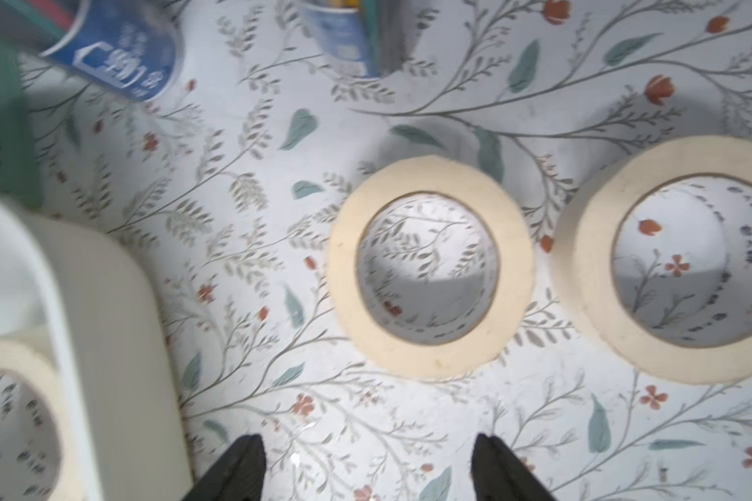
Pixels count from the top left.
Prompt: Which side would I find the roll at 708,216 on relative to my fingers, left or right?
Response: Right, as far as I can tell.

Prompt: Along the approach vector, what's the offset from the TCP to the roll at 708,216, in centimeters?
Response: 12.7 centimeters forward.

